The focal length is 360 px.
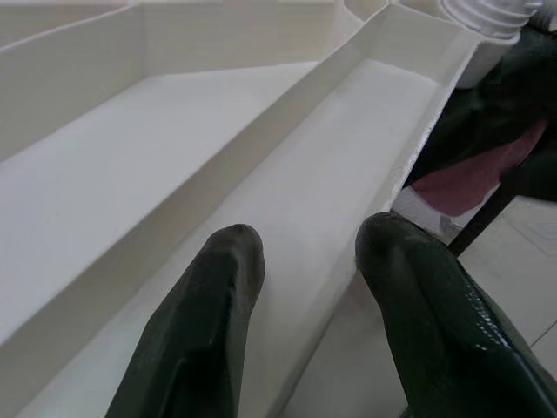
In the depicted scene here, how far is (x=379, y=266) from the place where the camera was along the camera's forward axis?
0.089 meters

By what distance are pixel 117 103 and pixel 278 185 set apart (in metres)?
0.094

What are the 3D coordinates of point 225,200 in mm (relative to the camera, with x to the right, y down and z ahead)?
(-21, -3, 131)

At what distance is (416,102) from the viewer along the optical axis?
203 millimetres

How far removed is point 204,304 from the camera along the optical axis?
0.064 meters

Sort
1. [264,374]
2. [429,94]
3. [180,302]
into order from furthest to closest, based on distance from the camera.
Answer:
[429,94] > [264,374] > [180,302]

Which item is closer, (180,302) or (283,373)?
(180,302)

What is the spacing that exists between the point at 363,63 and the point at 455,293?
19.4cm

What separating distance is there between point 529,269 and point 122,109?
1031mm

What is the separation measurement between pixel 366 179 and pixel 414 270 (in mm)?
89

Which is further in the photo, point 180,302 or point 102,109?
point 102,109

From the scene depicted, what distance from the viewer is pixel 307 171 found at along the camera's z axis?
0.151m

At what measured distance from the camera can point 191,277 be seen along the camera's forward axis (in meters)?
0.070

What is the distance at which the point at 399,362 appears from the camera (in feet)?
0.253

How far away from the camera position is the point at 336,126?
0.576 ft

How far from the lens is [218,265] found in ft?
0.232

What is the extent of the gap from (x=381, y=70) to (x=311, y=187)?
0.392ft

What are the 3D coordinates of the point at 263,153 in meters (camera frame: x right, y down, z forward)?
(-0.008, -0.023, 0.149)

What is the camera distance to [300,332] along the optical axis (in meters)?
0.099

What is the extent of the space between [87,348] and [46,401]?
13 millimetres

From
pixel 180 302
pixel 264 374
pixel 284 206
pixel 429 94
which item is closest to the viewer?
pixel 180 302

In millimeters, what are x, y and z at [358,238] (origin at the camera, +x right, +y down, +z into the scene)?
(22, 9, 101)
